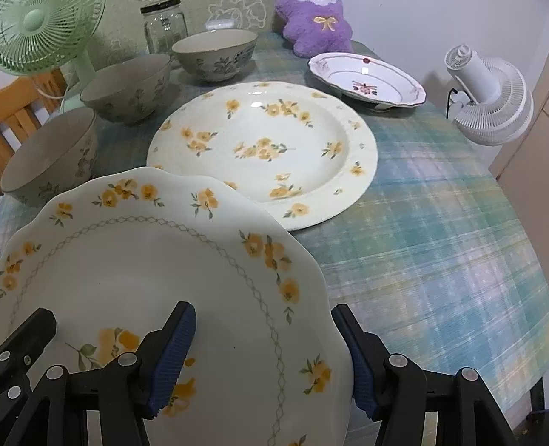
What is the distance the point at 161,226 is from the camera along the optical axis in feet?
0.436

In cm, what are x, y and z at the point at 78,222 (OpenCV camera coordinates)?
(-11.8, -0.3, 12.7)

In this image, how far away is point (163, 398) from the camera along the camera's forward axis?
0.065m

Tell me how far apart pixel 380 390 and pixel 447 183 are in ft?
0.842

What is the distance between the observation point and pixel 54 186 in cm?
16.6

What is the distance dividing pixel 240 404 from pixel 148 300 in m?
0.071

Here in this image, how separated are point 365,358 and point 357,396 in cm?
1.5

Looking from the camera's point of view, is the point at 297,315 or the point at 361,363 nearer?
the point at 361,363

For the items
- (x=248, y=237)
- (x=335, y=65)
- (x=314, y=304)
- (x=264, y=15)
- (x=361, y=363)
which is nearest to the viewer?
(x=361, y=363)

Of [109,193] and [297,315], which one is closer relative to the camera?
[297,315]

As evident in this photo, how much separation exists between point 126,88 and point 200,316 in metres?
0.250

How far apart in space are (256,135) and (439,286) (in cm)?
22.2

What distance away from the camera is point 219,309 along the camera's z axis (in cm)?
11.7

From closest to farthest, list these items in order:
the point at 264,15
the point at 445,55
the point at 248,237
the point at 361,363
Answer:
the point at 361,363 → the point at 248,237 → the point at 264,15 → the point at 445,55

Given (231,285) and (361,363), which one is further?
(231,285)

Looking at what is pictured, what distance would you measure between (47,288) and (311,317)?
0.504 feet

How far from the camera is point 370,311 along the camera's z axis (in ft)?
0.554

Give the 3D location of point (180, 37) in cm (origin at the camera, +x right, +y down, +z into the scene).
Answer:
(-15.8, -32.7, 35.1)

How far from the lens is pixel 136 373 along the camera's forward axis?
63 millimetres

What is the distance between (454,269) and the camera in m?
0.186

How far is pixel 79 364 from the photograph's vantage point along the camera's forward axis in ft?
0.315

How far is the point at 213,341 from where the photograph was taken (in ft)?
0.360

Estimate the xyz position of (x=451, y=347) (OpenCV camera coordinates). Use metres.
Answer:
(0.137, 0.092, 0.150)
